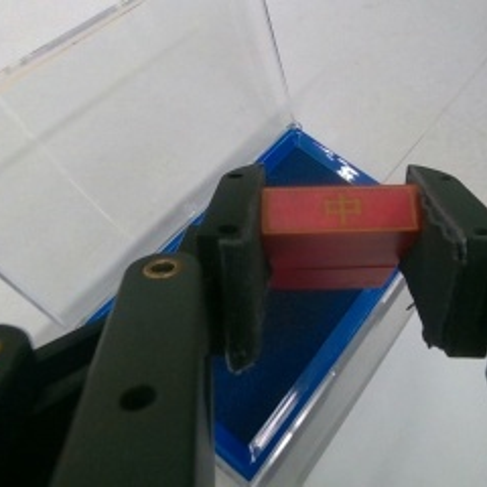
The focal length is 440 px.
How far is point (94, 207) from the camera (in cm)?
19.8
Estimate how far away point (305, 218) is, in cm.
8.0
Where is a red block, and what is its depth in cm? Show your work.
Position in the image: (341, 230)
Edge pixels: (264, 238), (415, 235)
Apparent span = √((415 − 264)² + (238 − 235)²) = 151 px
True span ≈ 2.8 cm
Depth = focal length × true span / apparent span = 440 × 2.8 / 151 = 8.2 cm
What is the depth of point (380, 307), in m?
0.195
